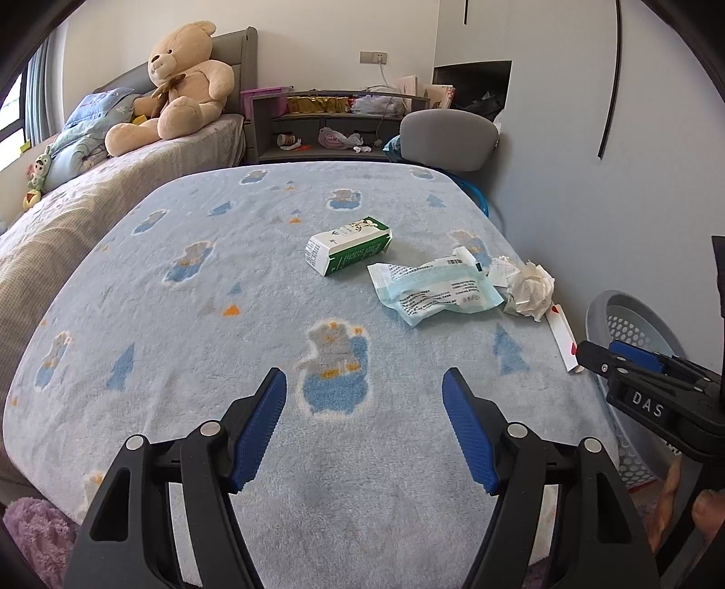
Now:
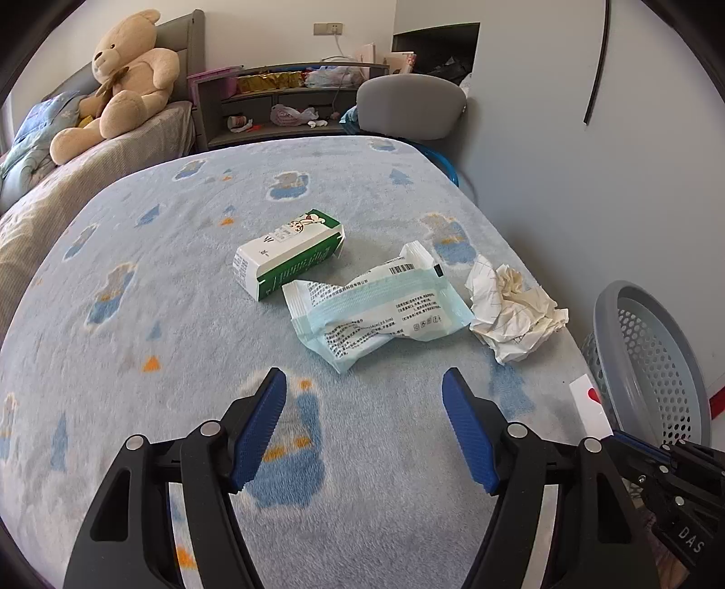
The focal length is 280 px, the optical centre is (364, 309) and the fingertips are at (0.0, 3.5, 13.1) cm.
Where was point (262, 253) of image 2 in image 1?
[331, 241]
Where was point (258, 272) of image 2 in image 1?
[329, 252]
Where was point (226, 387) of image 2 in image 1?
[297, 328]
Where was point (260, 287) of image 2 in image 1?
[330, 262]
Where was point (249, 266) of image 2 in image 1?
[321, 249]
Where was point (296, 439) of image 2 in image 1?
[348, 365]
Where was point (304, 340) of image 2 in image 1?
[358, 304]
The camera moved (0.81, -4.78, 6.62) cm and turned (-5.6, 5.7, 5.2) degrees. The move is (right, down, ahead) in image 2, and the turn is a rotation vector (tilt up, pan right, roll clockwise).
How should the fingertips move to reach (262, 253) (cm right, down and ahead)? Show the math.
Same point in image 1: (331, 241)
Lens distortion: small
Without the rotation = (331, 241) rotated by (5.6, -5.7, -5.2) degrees = (293, 214)
Parallax in y = 214 − 253 = -39 px
Pixels from centre = 214 − 309 = -95 px
Depth = (focal length × move down − pixels from centre × move ahead) ÷ parallax = (280 × (-4.78) − (-95) × 6.62) ÷ (-39) = (-1338.4 − (-628.9)) ÷ (-39) = -709.5 ÷ (-39) = 18.2 cm
Right of the camera ≈ -7.1 cm
Down from the camera ≈ -3.9 cm
Offset = (right, down, depth) − fingertips = (-7.1, -3.9, 18.2) − (0.0, 3.5, 13.1) = (-7.1, -7.4, 5.1) cm
Would closing now pinch that exact spot? no
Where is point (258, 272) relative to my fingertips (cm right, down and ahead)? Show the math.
Same point in image 1: (329, 252)
Lens distortion: small
Without the rotation = (329, 252) rotated by (5.6, -5.7, -5.2) degrees = (292, 226)
Parallax in y = 226 − 272 = -46 px
Pixels from centre = 226 − 309 = -83 px
Depth = (focal length × move down − pixels from centre × move ahead) ÷ parallax = (280 × (-4.78) − (-83) × 6.62) ÷ (-46) = (-1338.4 − (-549.46)) ÷ (-46) = -788.94 ÷ (-46) = 17.2 cm
Right of the camera ≈ -6.9 cm
Down from the camera ≈ -2.4 cm
Offset = (right, down, depth) − fingertips = (-6.9, -2.4, 17.2) − (0.0, 3.5, 13.1) = (-6.9, -5.9, 4.1) cm
Would closing now pinch that exact spot? no
